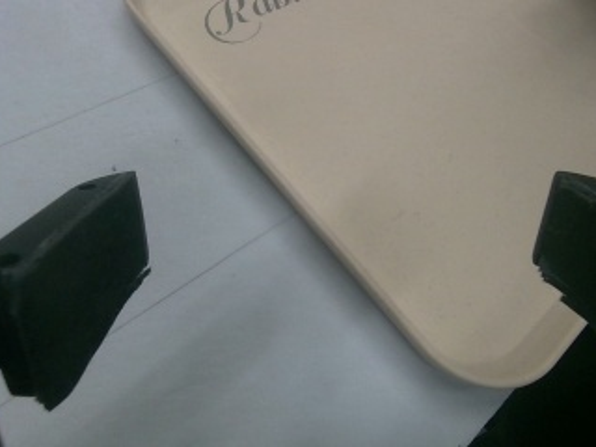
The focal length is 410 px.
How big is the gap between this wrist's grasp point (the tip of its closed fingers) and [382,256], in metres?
0.064

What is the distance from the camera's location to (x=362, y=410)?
0.138 m

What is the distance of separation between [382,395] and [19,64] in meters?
0.207

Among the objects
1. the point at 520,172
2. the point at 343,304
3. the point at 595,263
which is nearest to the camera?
the point at 595,263

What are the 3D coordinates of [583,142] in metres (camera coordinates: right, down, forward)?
(0.150, -0.042, 0.204)

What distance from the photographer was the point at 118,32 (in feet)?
0.658

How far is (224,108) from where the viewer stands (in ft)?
0.576

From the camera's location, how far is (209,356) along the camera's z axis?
14.0cm

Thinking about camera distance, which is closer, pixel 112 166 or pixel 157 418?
pixel 157 418

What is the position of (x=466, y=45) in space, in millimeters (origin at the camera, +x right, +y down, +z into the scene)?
(96, -101, 225)

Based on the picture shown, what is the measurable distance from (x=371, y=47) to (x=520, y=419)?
0.185 m

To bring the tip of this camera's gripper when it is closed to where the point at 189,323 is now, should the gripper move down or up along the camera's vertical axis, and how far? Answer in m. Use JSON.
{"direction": "down", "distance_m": 0.040}

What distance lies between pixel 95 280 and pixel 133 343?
0.074 metres

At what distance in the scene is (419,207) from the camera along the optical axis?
0.574 feet

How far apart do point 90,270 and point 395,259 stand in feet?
0.389

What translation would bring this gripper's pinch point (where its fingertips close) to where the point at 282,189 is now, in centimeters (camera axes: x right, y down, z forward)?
(-1.6, -0.9, 5.8)

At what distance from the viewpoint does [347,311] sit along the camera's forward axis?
0.502 ft

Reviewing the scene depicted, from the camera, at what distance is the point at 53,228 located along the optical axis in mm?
67

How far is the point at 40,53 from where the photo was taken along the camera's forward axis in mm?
188

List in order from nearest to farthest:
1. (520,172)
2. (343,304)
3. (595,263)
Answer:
(595,263), (343,304), (520,172)

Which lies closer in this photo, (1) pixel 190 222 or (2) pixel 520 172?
(1) pixel 190 222

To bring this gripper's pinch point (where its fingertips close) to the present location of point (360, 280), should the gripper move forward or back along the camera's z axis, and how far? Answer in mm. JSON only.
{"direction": "forward", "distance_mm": 45}

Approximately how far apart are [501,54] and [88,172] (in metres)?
0.223

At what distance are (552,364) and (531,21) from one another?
8.26 inches

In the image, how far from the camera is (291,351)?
14.4 cm

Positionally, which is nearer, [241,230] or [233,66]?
[241,230]

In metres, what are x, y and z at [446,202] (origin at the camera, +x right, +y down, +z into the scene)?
(0.066, -0.010, 0.178)
